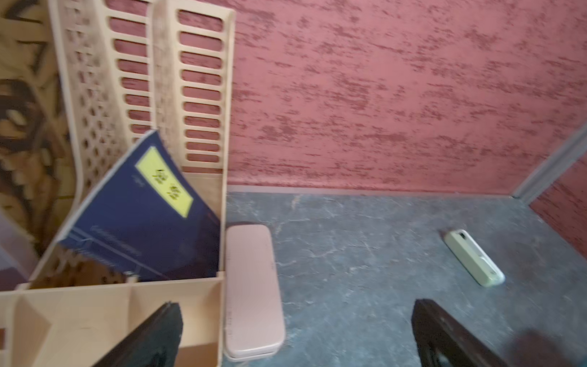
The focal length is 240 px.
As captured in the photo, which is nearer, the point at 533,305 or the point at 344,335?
the point at 344,335

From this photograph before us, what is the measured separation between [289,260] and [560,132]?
749 millimetres

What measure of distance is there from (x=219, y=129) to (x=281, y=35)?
0.17m

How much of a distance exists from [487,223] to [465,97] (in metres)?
0.29

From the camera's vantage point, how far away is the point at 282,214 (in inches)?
17.99

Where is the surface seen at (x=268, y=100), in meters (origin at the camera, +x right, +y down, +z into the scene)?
(-0.042, -0.132, 0.410)

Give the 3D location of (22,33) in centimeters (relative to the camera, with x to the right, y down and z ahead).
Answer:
(-25.8, -13.4, 23.1)

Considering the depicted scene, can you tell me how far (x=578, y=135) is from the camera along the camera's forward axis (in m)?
0.60

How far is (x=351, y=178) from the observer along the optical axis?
56.8 centimetres

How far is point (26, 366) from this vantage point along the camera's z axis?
0.700 feet

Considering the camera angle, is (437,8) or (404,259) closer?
(437,8)

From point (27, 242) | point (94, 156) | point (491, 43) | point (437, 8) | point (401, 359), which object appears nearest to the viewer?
point (27, 242)

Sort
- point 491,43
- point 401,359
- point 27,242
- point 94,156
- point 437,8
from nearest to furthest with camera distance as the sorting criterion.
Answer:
point 27,242 < point 94,156 < point 401,359 < point 437,8 < point 491,43

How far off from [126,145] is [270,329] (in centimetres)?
34.1

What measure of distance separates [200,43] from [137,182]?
201 millimetres

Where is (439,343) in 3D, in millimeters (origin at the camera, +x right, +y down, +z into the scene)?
(47, 48, 79)

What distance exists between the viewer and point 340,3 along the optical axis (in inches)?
13.11

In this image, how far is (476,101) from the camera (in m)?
0.49

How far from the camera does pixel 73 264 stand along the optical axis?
27.8 centimetres

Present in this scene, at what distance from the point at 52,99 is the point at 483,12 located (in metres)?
0.60

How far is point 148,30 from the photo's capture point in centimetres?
24.5

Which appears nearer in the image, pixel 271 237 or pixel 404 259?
pixel 271 237

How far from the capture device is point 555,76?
0.48 metres
